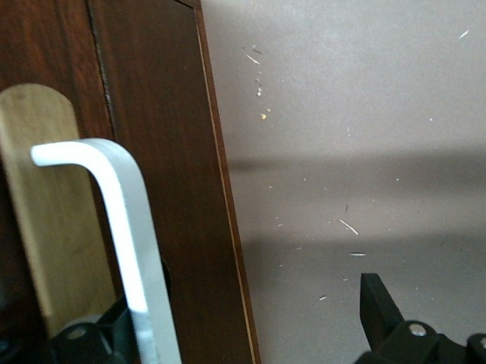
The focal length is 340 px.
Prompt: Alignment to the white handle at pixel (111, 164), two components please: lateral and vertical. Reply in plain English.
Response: About 44 mm to the left and 65 mm up.

